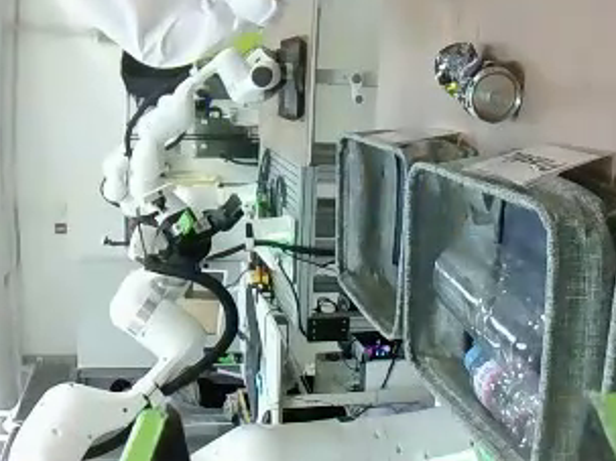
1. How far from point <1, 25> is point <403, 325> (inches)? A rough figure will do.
Approximately 199 inches.
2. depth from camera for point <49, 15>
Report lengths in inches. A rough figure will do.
Roughly 200 inches from the viewpoint.
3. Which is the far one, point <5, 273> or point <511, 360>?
It would be point <5, 273>.
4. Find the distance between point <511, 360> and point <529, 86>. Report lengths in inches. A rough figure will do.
10 inches or so.
